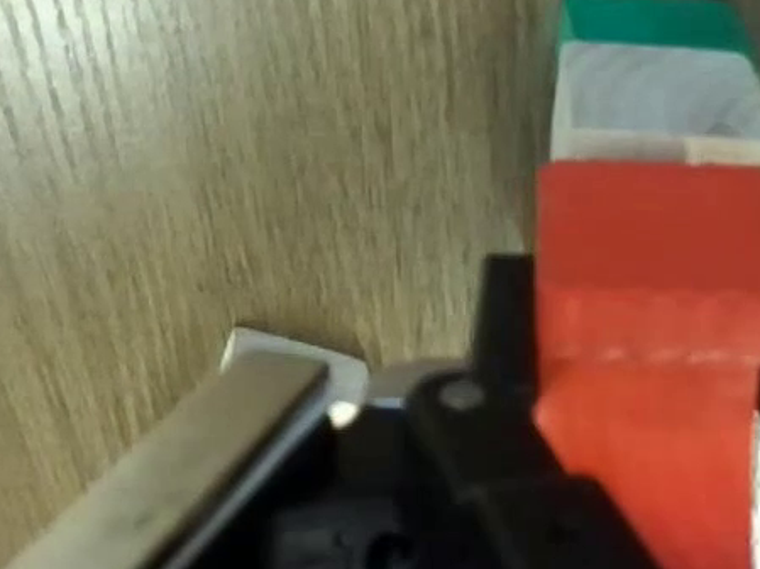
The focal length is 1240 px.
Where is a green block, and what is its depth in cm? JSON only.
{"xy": [601, 17], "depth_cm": 20.9}
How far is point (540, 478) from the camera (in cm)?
10.6
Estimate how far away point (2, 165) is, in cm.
23.5
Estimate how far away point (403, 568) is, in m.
0.122
